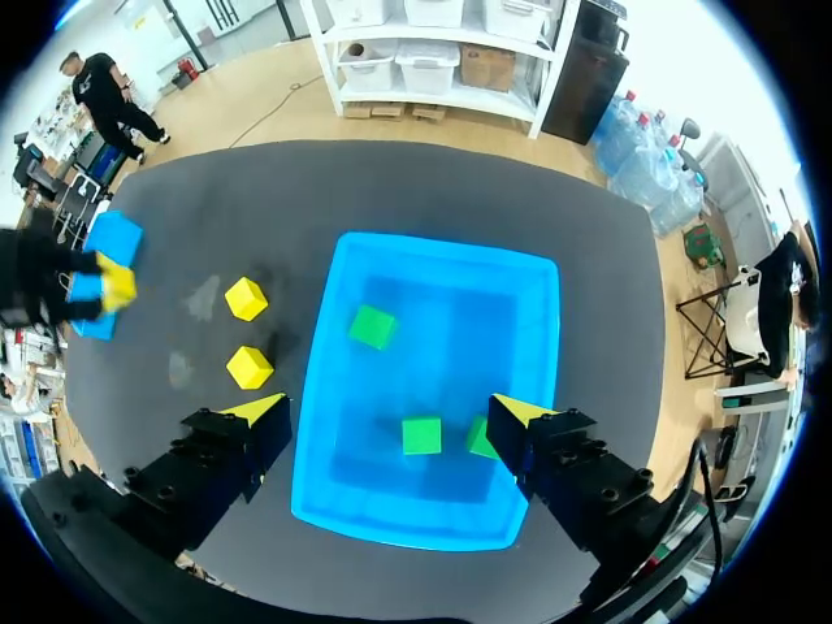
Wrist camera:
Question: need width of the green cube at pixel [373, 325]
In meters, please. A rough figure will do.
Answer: Around 0.03 m, I'd say.

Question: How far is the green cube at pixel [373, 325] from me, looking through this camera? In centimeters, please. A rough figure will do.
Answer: Maybe 22 cm.

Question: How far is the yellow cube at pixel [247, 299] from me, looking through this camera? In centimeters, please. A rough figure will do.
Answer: Roughly 24 cm from the viewpoint.

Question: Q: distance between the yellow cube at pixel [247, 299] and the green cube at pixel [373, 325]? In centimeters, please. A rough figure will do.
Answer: About 13 cm apart.

